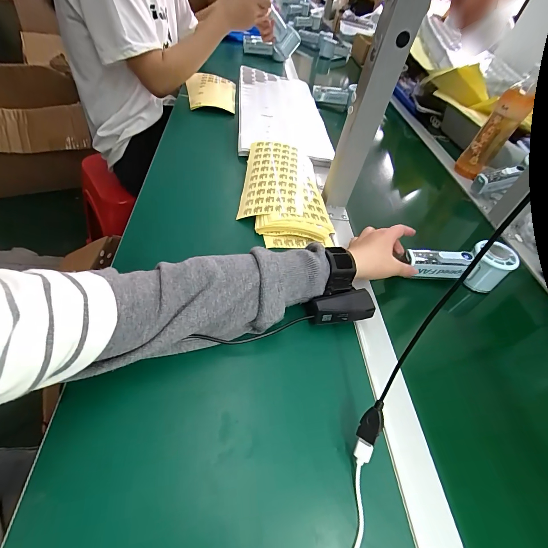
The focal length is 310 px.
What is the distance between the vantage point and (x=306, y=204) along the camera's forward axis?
483mm

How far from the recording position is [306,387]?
0.325 m

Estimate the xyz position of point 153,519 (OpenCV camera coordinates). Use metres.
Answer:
(-0.100, 0.203, 0.254)

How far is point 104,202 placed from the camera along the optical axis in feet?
2.985

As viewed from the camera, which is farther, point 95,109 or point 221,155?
point 95,109

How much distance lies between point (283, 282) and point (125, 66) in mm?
666

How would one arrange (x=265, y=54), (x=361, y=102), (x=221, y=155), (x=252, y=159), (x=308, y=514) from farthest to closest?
1. (x=265, y=54)
2. (x=221, y=155)
3. (x=252, y=159)
4. (x=361, y=102)
5. (x=308, y=514)

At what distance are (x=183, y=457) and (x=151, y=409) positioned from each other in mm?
52

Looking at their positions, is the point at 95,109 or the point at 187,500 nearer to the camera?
the point at 187,500

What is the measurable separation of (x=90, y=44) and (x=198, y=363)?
2.396 ft

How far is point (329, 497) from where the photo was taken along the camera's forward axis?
263mm

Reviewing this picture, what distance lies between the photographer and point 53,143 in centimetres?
130.0

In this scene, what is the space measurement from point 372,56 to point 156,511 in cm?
52.7

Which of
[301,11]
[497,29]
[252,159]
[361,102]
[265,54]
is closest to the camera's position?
[361,102]

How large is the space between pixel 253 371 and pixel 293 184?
314mm

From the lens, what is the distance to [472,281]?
1.509 ft

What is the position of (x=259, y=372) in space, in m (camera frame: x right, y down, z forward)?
(-0.015, 0.106, 0.330)

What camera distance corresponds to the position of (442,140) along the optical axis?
842mm

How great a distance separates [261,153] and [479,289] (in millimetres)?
429

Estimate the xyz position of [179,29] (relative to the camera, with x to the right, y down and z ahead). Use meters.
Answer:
(-0.278, -0.720, 0.908)

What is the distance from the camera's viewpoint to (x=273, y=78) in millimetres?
879

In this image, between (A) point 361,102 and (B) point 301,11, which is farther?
(B) point 301,11

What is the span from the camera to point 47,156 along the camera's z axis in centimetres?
132.3
